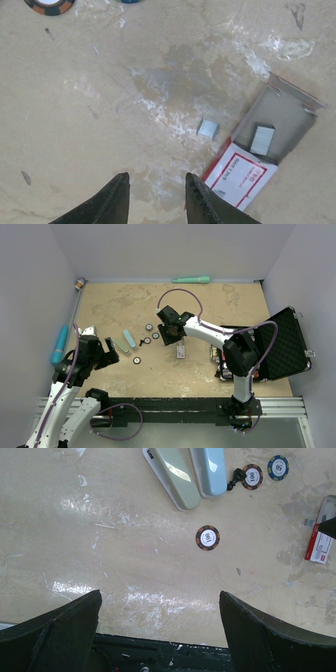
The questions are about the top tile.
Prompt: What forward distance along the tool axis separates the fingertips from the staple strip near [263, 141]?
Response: 53 mm

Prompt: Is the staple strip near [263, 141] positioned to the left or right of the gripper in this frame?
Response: Right

